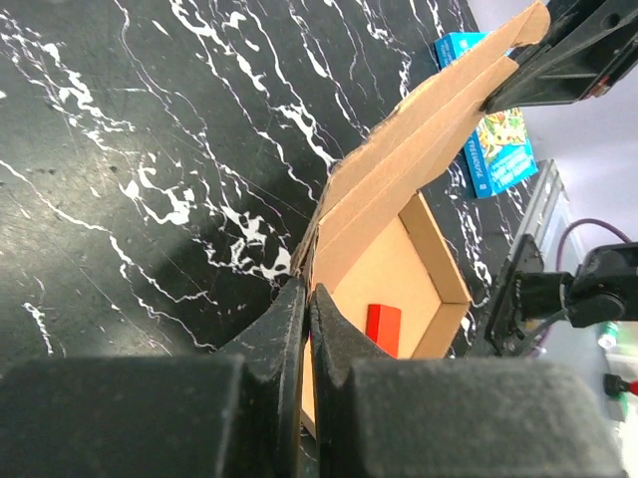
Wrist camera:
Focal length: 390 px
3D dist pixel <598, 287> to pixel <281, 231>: 37.8 centimeters
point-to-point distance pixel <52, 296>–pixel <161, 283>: 5.5 centimeters
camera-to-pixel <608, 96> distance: 57.0 centimeters
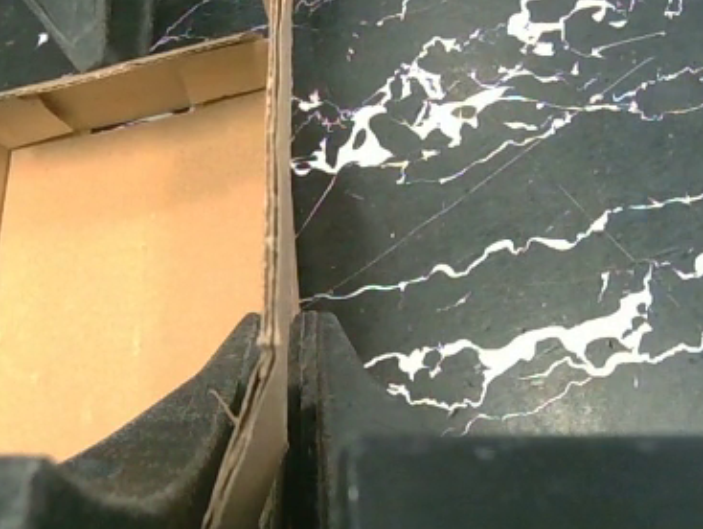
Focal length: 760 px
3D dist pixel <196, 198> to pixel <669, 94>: 18.6 centimeters
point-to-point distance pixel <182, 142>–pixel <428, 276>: 11.4 centimeters
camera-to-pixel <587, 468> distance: 3.8 centimeters
